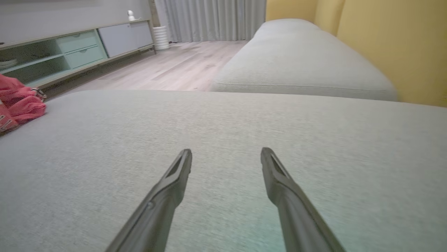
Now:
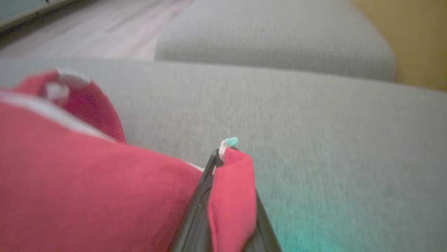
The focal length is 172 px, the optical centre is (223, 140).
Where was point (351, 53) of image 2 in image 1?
[358, 85]
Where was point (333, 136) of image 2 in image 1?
[345, 121]
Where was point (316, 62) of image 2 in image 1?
[332, 92]
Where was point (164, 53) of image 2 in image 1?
[217, 90]
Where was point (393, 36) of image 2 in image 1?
[393, 73]
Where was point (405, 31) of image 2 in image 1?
[401, 68]
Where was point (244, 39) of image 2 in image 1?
[276, 79]
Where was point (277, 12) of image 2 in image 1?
[298, 61]
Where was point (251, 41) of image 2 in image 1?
[282, 80]
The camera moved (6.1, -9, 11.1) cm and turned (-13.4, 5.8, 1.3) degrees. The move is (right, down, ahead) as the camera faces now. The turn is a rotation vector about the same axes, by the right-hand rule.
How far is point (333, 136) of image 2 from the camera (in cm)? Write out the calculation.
Same point in image 1: (345, 121)
Lens distortion: small
Without the rotation = (345, 121) rotated by (13.4, -5.8, -1.3) degrees = (325, 78)
Parallax in y = 78 - 136 = -58 px
Pixels from centre = 78 - 140 = -62 px
Depth = (focal length · move down - pixels from centre · move ahead) / parallax = (172 · (-9) - (-62) · 11.1) / (-58) = (-1548 - (-688.2)) / (-58) = -859.8 / (-58) = 14.8 cm
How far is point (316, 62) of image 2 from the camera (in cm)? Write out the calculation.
Same point in image 1: (332, 92)
Lens distortion: small
Without the rotation = (332, 92) rotated by (13.4, -5.8, -1.3) degrees = (317, 47)
Parallax in y = 47 - 62 = -15 px
Pixels from centre = 47 - 140 = -93 px
Depth = (focal length · move down - pixels from centre · move ahead) / parallax = (172 · (-9) - (-93) · 11.1) / (-15) = (-1548 - (-1032.3)) / (-15) = -515.7 / (-15) = 34.4 cm
